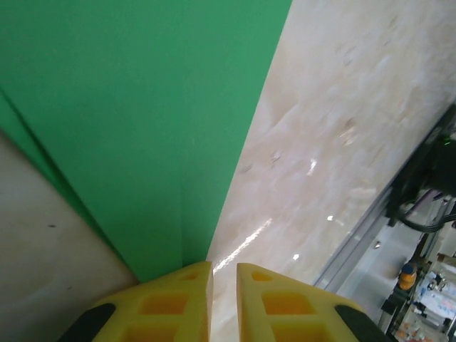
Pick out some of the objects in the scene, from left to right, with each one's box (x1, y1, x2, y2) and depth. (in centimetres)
- green paper sheet: [0, 0, 290, 281]; 6.0 cm
- orange bottle: [398, 261, 417, 291]; 65.5 cm

